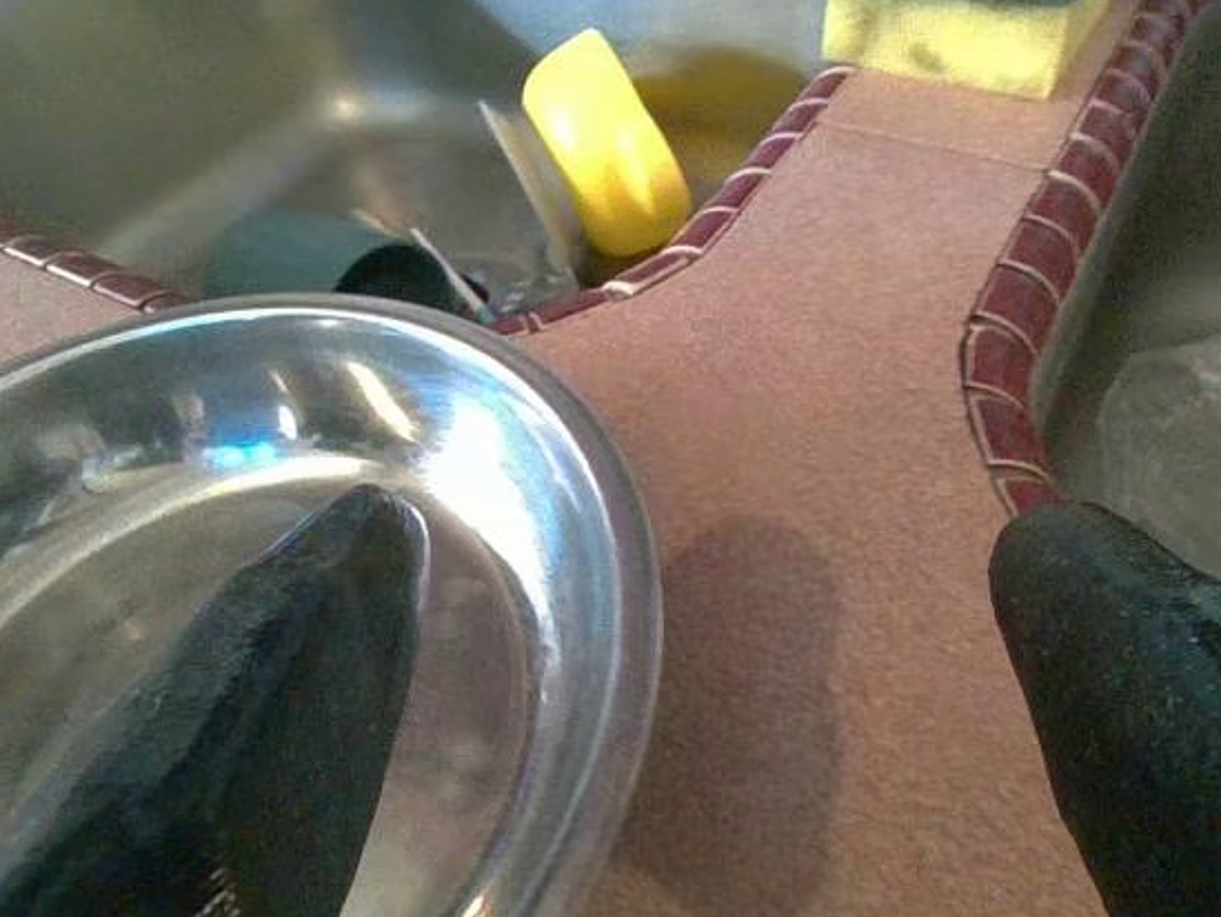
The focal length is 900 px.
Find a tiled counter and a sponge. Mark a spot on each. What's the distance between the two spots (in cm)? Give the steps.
Tiled counter: pixel (826, 409), depth ~ 17.6 cm
Sponge: pixel (973, 23), depth ~ 24.0 cm
Gap across the image ~ 12.1 cm
Depth gap = 24.0 - 17.6 = 6.4 cm
Straight-line distance = sqrt(gap across the image**2 + depth gap**2) = sqrt(12.1**2 + 6.4**2) = 13.7 cm
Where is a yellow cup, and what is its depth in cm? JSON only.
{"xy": [600, 140], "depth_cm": 40.0}
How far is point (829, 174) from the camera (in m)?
0.231
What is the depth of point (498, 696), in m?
0.142
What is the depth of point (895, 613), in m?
0.145
